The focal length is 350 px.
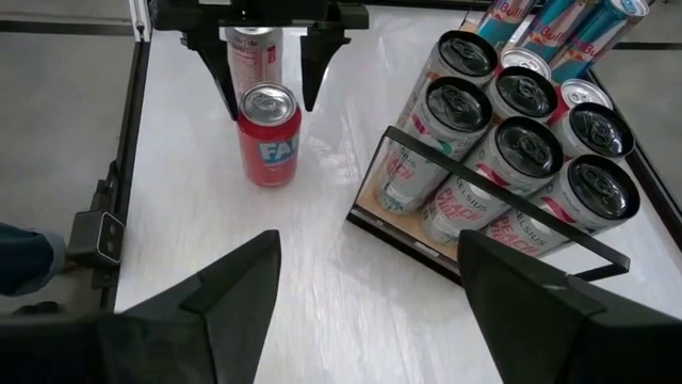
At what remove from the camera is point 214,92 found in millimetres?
488

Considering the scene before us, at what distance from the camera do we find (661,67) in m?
2.121

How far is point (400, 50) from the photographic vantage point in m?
0.590

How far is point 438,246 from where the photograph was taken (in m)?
0.380

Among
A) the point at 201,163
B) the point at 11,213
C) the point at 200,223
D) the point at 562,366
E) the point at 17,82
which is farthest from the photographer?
the point at 17,82

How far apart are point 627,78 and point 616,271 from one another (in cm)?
241.5

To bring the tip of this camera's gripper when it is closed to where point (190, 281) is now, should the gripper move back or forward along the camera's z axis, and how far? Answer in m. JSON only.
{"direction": "back", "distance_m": 0.037}

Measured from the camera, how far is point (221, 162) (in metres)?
0.439

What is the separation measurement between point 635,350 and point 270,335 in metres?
0.354

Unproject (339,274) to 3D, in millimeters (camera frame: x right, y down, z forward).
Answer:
(-3, 98, 396)

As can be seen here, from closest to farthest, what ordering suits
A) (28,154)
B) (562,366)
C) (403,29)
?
(562,366), (403,29), (28,154)

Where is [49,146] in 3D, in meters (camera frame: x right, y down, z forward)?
(-1.051, -0.153, 1.225)

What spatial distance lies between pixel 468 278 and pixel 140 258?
1.235 ft

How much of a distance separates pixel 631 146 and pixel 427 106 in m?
0.168

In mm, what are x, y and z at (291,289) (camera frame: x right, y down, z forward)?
(-56, 111, 381)

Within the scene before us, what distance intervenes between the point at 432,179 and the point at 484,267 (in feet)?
0.777

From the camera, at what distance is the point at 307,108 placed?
358 millimetres

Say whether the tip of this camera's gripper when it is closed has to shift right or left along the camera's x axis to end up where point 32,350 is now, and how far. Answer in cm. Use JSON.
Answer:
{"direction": "left", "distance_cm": 4.4}

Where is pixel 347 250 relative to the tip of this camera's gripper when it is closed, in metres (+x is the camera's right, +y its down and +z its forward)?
(-0.004, 0.054, 0.302)

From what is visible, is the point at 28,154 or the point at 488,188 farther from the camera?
the point at 28,154

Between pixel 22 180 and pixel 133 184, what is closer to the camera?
pixel 133 184

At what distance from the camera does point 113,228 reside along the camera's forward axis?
34.6 centimetres

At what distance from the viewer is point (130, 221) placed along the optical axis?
387 mm

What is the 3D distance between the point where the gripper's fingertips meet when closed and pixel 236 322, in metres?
0.050

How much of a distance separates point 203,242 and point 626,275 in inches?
21.35

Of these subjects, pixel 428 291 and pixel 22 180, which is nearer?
pixel 428 291

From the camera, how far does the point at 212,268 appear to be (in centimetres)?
7.8
